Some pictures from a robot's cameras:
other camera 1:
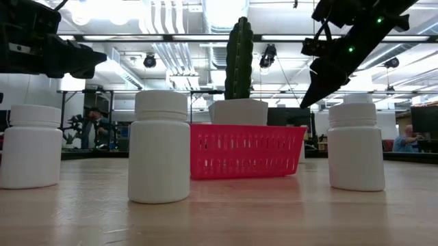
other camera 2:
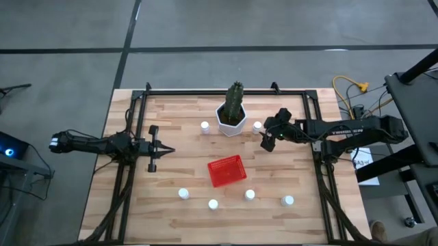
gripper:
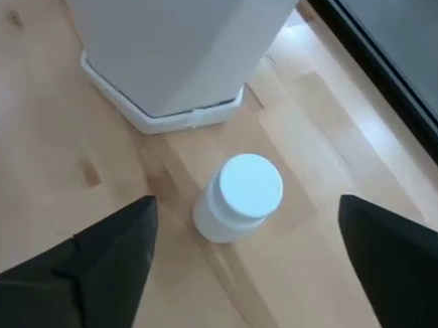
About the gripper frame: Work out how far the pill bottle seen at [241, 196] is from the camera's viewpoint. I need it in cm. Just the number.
17.0
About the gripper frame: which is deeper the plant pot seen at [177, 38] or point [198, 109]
point [198, 109]
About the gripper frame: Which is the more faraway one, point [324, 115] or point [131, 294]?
point [324, 115]
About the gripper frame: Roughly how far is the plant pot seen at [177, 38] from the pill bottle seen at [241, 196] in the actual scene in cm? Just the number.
8.5
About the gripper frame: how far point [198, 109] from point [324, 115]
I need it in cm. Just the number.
12.6
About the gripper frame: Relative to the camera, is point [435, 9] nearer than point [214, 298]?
Nope
